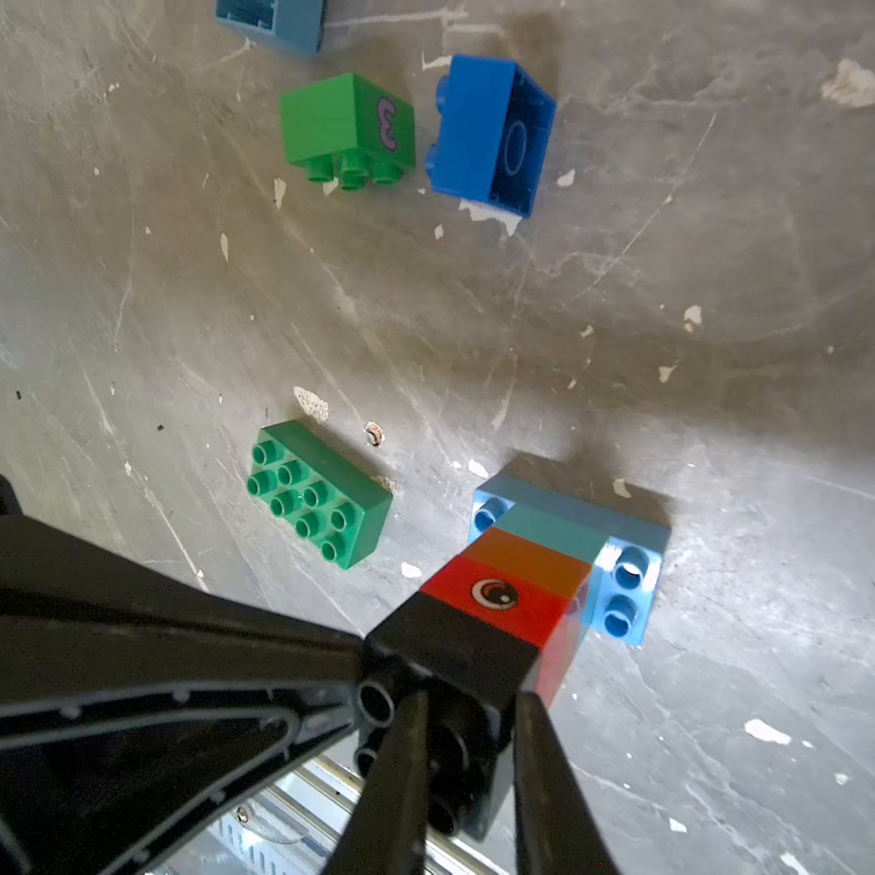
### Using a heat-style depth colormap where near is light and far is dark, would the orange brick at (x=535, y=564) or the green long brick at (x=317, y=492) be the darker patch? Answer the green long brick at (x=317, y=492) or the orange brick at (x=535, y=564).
the green long brick

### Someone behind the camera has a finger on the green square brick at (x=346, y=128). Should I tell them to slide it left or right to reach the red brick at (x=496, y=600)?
right

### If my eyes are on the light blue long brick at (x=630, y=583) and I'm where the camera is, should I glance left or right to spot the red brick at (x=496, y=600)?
left

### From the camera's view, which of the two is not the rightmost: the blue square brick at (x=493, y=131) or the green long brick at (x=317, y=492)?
the green long brick

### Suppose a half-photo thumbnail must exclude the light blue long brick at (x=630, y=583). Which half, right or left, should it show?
left

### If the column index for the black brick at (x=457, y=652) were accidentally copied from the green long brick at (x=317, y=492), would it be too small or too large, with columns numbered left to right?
too small

